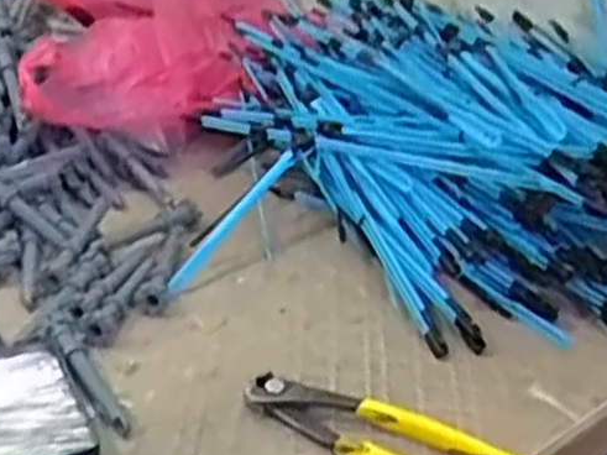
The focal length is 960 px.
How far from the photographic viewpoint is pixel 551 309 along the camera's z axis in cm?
63.5

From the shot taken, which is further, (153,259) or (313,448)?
(153,259)

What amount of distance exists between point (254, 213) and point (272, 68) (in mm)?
164

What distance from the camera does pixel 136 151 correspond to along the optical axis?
31.72 inches

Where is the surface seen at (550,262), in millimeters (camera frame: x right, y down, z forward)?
(164, 23, 640)

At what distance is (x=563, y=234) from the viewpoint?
65.9cm

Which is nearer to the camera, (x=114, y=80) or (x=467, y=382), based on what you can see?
(x=467, y=382)

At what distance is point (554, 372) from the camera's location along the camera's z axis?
0.578m

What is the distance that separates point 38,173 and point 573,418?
0.403 meters

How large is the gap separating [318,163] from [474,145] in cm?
12.4

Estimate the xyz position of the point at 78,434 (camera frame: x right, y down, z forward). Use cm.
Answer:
(-11.6, 10.7, 49.3)

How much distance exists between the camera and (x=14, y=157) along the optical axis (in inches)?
28.91

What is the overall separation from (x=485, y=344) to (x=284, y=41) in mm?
368

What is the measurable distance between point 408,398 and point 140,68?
38.9cm

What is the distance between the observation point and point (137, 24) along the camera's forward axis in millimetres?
794

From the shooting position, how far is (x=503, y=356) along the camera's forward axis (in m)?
0.591

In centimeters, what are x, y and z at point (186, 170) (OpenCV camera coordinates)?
(-10.2, -5.0, 83.4)

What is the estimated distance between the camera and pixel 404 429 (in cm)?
51.4

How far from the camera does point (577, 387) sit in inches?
22.37

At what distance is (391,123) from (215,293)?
202mm

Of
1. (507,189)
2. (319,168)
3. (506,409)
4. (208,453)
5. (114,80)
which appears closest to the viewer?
(208,453)

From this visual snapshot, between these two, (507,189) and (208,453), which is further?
(507,189)

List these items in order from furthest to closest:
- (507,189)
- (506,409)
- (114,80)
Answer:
1. (114,80)
2. (507,189)
3. (506,409)
